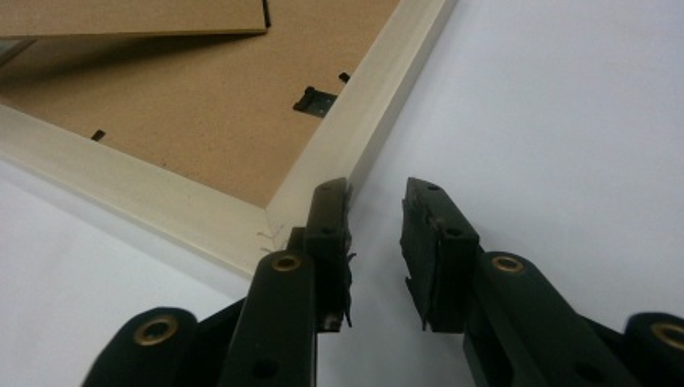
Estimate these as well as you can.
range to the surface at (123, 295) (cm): 13.7
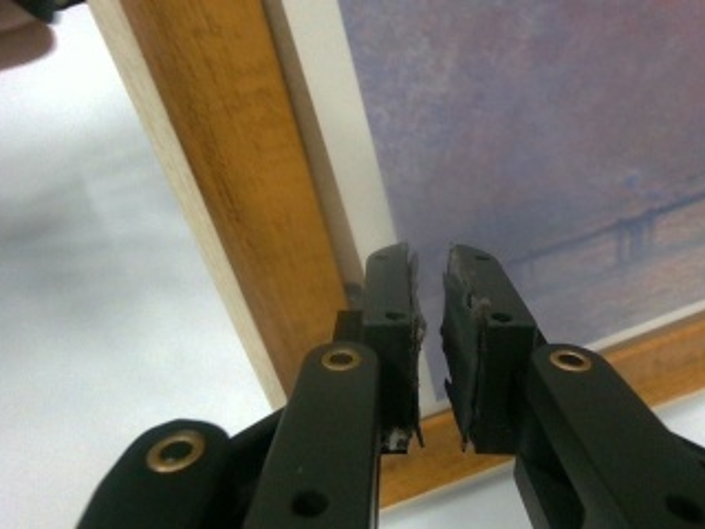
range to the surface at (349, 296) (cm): 10.3
